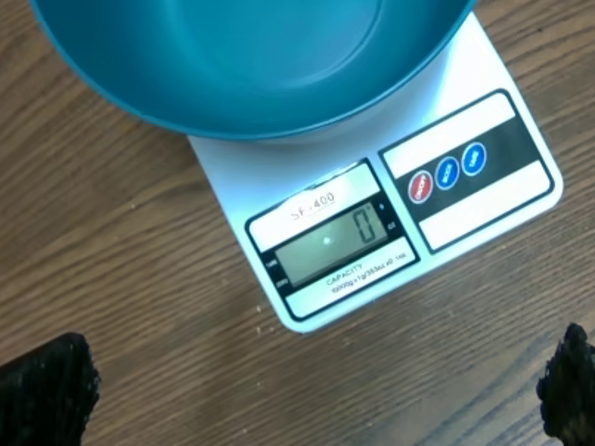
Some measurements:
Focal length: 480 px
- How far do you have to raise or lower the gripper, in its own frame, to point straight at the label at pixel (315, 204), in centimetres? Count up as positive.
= -3.5
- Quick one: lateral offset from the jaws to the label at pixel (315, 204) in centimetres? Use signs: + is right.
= -0.6
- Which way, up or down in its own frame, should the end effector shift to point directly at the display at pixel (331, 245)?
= down
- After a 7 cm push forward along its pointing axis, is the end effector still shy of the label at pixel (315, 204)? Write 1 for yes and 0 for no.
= 1
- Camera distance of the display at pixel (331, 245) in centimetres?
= 23.3
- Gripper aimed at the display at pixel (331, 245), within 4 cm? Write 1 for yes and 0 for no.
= 0
